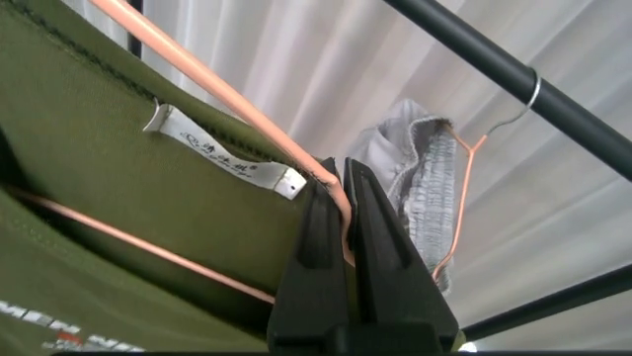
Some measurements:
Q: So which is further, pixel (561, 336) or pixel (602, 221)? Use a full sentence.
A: Comparing pixel (602, 221) and pixel (561, 336), the more distant object is pixel (561, 336).
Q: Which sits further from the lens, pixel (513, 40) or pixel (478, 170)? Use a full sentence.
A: Depth comparison of pixel (478, 170) and pixel (513, 40): the farther is pixel (478, 170).
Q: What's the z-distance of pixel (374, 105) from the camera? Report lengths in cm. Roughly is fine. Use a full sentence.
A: The distance from the camera to pixel (374, 105) comes out to 102 cm.
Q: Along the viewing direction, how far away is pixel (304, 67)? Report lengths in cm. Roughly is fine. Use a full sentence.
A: Along the camera's viewing axis, pixel (304, 67) is 109 cm out.
